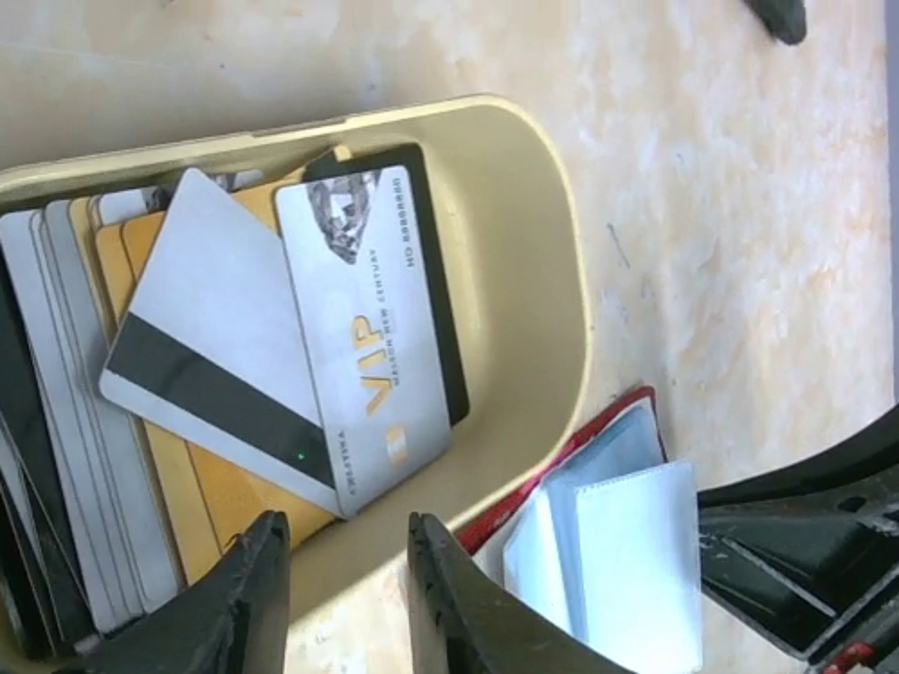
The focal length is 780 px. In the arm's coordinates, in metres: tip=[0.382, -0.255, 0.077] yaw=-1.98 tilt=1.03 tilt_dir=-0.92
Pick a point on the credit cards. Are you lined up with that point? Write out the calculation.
Credit cards: pixel (202, 379)
Spot straight below the gripper: (190, 502)
Offset right in the picture ≈ -0.010 m
Offset up in the picture ≈ 0.031 m
Picture right, in the arm's axes = (cos(yaw), sin(yaw)) = (cos(-1.98), sin(-1.98)) = (-0.398, -0.917)
Picture up, in the arm's axes = (-sin(yaw), cos(yaw)) = (0.917, -0.398)
Move = offset right × picture right + offset up × picture up = -0.010 × (-0.398, -0.917) + 0.031 × (0.917, -0.398) = (0.032, -0.003) m
Target = tip + move = (0.382, -0.255) + (0.032, -0.003) = (0.414, -0.258) m
Distance to move = √(0.032² + (-0.003)²) = 0.032 m
Lined up (within 0.02 m)? 0.032 ≥ 0.02, so no
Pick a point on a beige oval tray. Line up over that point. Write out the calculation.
Beige oval tray: pixel (526, 271)
Spot straight below the gripper: (190, 502)
Offset right in the picture ≈ 0.098 m
Offset up in the picture ≈ 0.066 m
Picture right, in the arm's axes = (cos(yaw), sin(yaw)) = (cos(-1.98), sin(-1.98)) = (-0.398, -0.917)
Picture up, in the arm's axes = (-sin(yaw), cos(yaw)) = (0.917, -0.398)
Move = offset right × picture right + offset up × picture up = 0.098 × (-0.398, -0.917) + 0.066 × (0.917, -0.398) = (0.022, -0.116) m
Target = tip + move = (0.382, -0.255) + (0.022, -0.116) = (0.404, -0.371) m
Distance to move = √(0.022² + (-0.116)²) = 0.118 m
Lined up already (within 0.02 m)? 0.118 ≥ 0.02, so no
